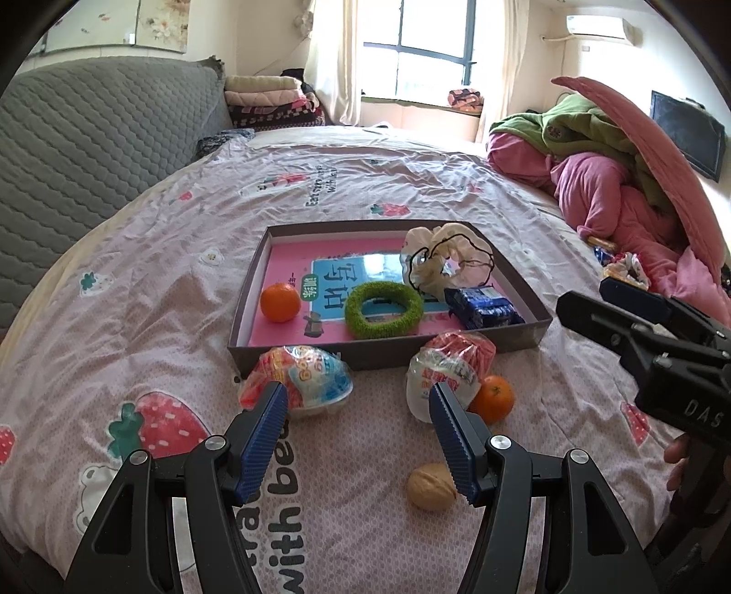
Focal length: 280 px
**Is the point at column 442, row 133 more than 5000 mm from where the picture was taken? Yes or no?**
No

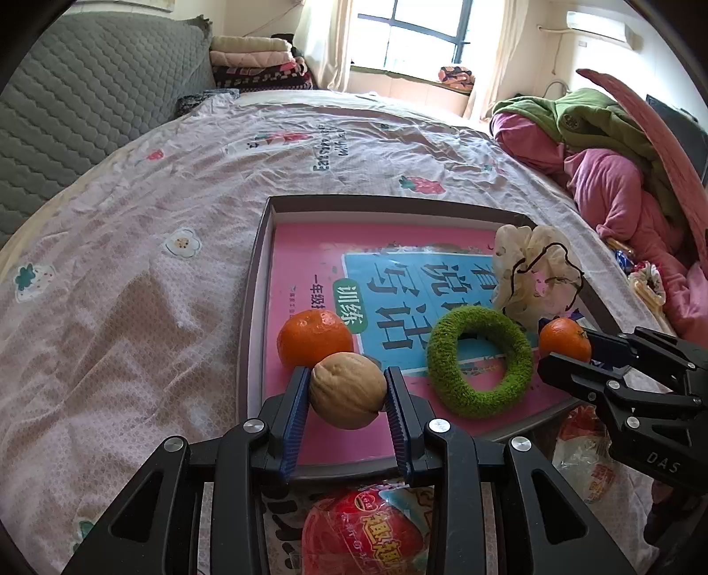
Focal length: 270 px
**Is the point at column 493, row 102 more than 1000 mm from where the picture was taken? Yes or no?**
Yes

